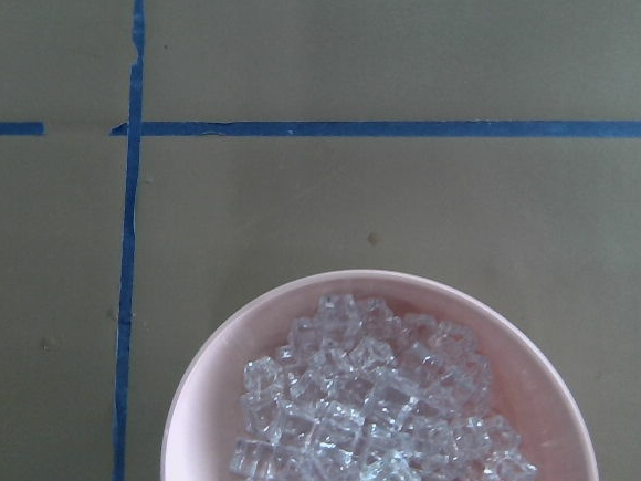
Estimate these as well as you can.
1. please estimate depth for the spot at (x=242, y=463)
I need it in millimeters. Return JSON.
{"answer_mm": 299}
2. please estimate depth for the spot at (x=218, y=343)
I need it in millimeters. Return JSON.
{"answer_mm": 272}
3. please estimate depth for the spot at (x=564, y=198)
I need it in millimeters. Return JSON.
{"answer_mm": 319}
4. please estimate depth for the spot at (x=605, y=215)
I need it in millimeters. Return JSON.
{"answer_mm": 315}
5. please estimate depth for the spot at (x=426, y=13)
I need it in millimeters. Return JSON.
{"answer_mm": 334}
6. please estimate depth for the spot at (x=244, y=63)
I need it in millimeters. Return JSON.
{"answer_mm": 352}
